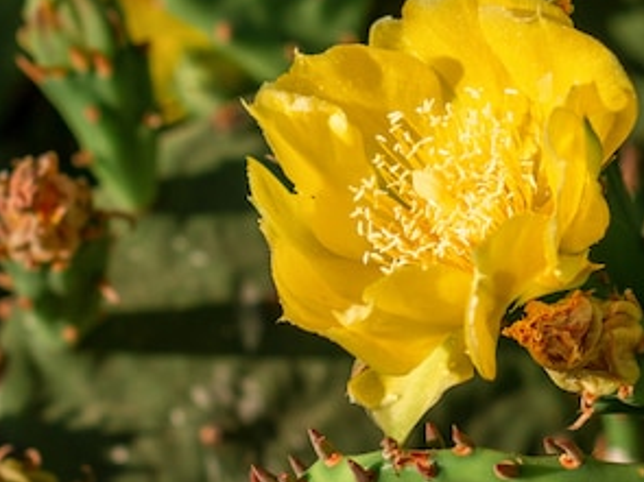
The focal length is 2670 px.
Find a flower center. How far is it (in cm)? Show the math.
Pixel: (446, 182)
Opposite edges: (363, 254), (527, 114)
Span in pixels = sqrt((527 - 363)^2 + (254 - 114)^2) = 216 px
Physical span: about 3.6 cm
Depth = focal length * physical span / span in pixels = 2670 * 3.6 / 216 = 44.5 cm
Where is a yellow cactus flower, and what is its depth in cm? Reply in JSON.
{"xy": [437, 182], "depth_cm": 43.9}
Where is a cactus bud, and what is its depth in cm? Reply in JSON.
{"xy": [94, 83], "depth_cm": 52.4}
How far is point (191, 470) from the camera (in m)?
0.525
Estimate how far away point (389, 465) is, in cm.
42.4
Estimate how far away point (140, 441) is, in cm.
52.9
